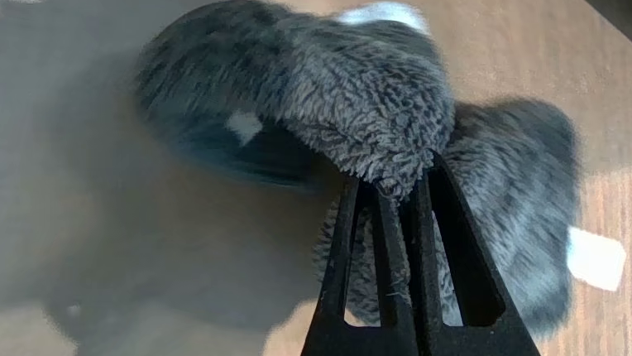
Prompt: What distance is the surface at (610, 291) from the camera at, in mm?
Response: 280 mm

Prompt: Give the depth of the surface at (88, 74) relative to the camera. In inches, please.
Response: 6.7 in

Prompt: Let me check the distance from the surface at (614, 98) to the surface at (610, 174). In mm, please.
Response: 39 mm

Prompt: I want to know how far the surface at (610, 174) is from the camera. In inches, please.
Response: 10.6 in

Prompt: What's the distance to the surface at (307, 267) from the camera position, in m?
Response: 0.200 m

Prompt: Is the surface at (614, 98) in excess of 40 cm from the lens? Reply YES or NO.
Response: NO

